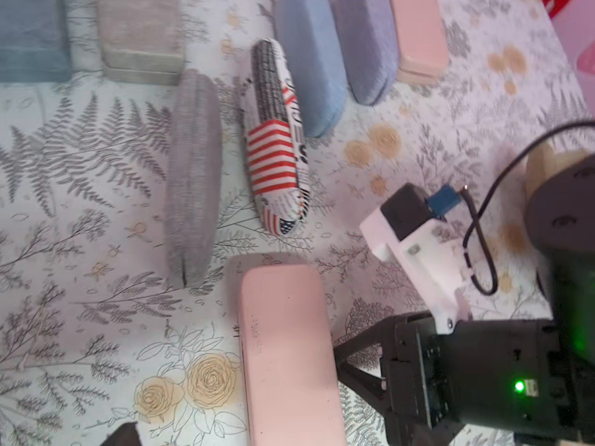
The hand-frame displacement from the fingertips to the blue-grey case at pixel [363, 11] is 7.7 centimeters to the right, 14.7 centimeters up and 31.3 centimeters forward.
